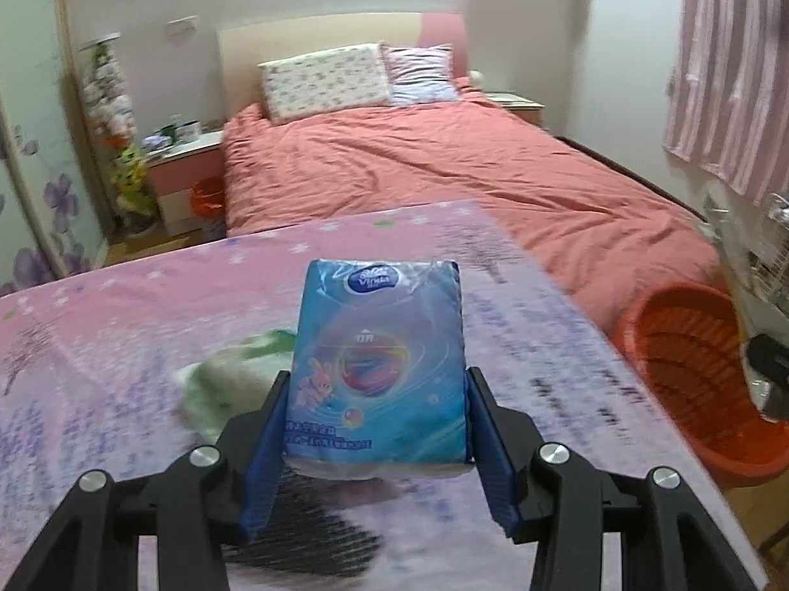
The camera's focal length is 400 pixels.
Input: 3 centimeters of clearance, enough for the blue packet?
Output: No
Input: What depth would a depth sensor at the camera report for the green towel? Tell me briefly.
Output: Looks like 25.0 centimeters.
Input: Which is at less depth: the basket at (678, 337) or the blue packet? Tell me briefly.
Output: The nearer one is the blue packet.
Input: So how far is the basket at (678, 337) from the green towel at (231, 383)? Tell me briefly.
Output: Roughly 52.8 centimeters.
